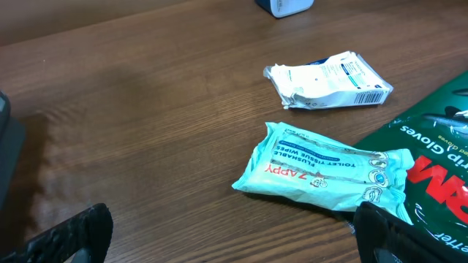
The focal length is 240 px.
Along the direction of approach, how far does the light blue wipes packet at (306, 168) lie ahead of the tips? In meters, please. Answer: 0.081 meters
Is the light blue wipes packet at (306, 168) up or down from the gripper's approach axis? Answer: Down
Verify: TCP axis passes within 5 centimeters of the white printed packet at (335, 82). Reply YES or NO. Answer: NO
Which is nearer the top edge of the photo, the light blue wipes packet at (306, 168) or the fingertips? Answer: The light blue wipes packet at (306, 168)
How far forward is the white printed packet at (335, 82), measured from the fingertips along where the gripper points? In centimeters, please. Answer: 18.7 centimeters
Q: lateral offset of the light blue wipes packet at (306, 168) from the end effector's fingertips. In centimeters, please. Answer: Right 5.5 centimeters
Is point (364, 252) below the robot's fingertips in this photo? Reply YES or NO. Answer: YES
